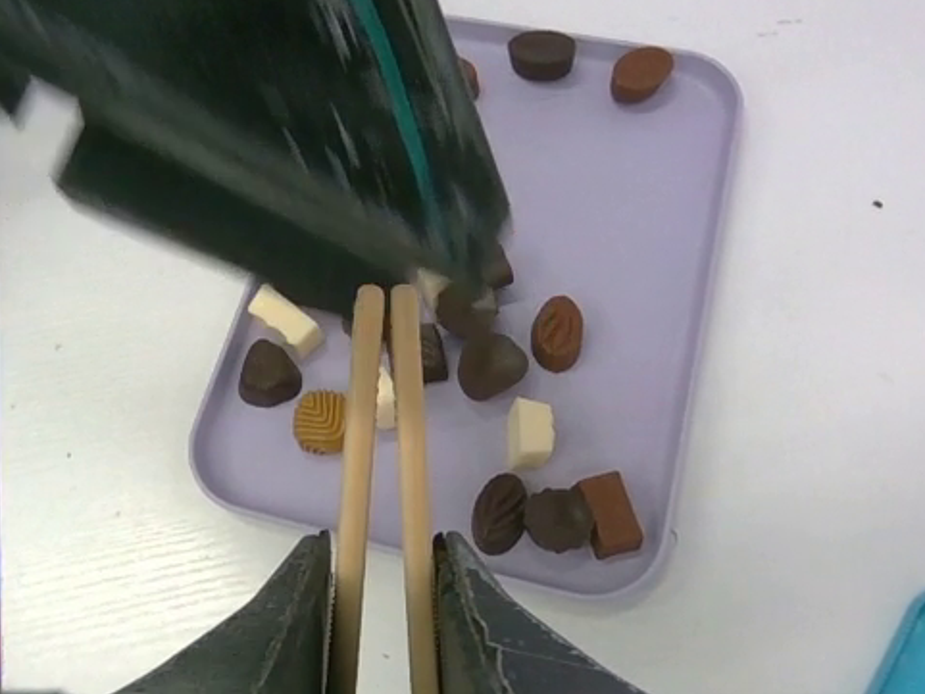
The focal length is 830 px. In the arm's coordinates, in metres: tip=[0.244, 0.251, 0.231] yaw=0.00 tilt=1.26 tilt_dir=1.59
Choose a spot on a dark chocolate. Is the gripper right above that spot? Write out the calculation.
Dark chocolate: pixel (493, 364)
Going straight down, the gripper lands at: (416, 682)
Offset right in the picture ≈ 0.036 m
Offset up in the picture ≈ 0.137 m
Picture right, in the arm's axes = (cos(yaw), sin(yaw)) = (cos(0.00), sin(0.00)) = (1.000, 0.000)
Picture up, in the arm's axes = (-sin(yaw), cos(yaw)) = (0.000, 1.000)
Move = offset right × picture right + offset up × picture up = 0.036 × (1.000, 0.000) + 0.137 × (0.000, 1.000) = (0.036, 0.137) m
New position = tip + move = (0.244, 0.251) + (0.036, 0.137) = (0.280, 0.388) m
Length of the move = √(0.036² + 0.137²) = 0.142 m
Lined up (within 0.02 m)? 0.142 ≥ 0.02, so no
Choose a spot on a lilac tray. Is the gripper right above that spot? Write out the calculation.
Lilac tray: pixel (612, 172)
Going straight down, the gripper lands at: (416, 682)
Offset right in the picture ≈ 0.104 m
Offset up in the picture ≈ 0.255 m
Picture right, in the arm's axes = (cos(yaw), sin(yaw)) = (cos(0.00), sin(0.00)) = (1.000, 0.000)
Picture up, in the arm's axes = (-sin(yaw), cos(yaw)) = (0.000, 1.000)
Move = offset right × picture right + offset up × picture up = 0.104 × (1.000, 0.000) + 0.255 × (0.000, 1.000) = (0.104, 0.255) m
New position = tip + move = (0.244, 0.251) + (0.104, 0.255) = (0.348, 0.506) m
Length of the move = √(0.104² + 0.255²) = 0.275 m
Lined up (within 0.02 m)? 0.275 ≥ 0.02, so no
